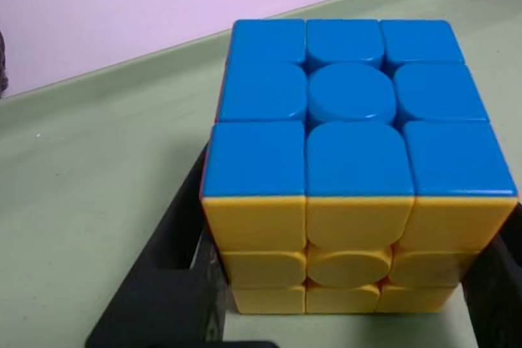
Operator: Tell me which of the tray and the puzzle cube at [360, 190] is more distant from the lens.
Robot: tray
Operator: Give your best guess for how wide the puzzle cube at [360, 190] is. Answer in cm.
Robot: 6
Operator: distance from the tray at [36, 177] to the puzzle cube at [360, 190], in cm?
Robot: 12
